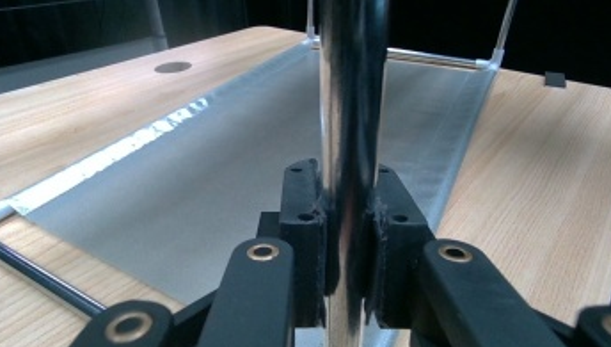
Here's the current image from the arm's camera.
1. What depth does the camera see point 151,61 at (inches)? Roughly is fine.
22 in.
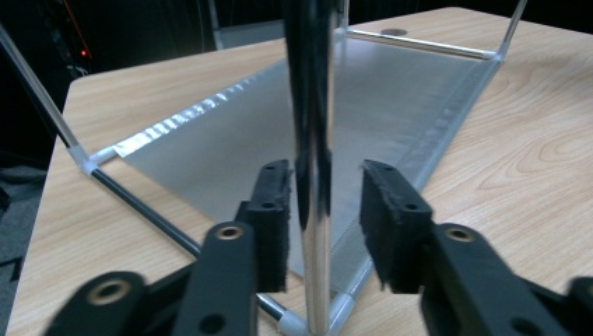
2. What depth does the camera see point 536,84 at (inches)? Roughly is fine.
15 in.
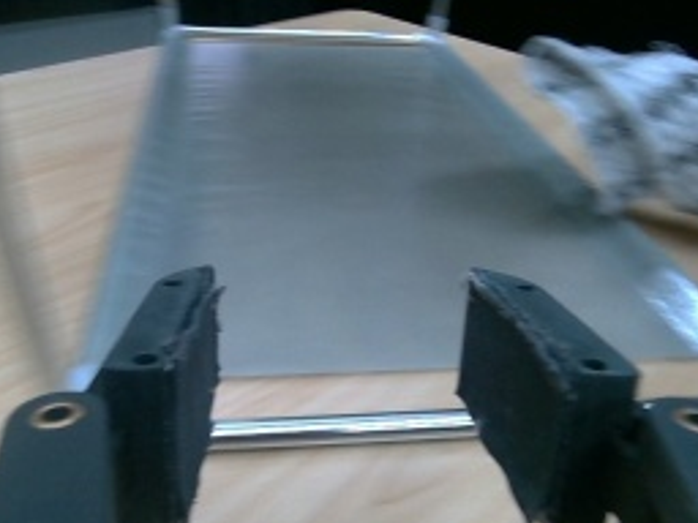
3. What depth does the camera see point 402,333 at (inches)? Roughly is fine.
10 in.
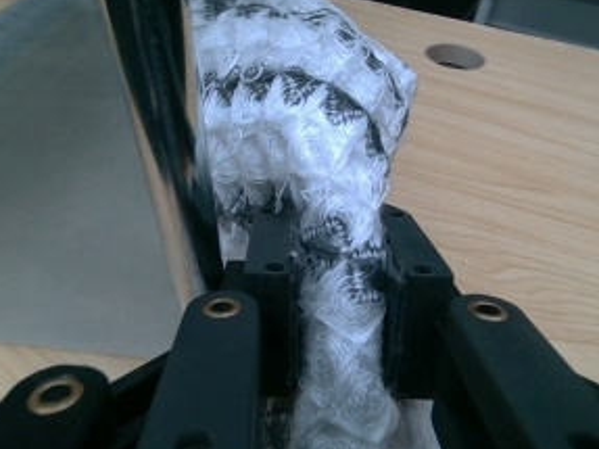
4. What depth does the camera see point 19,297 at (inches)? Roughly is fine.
7 in.
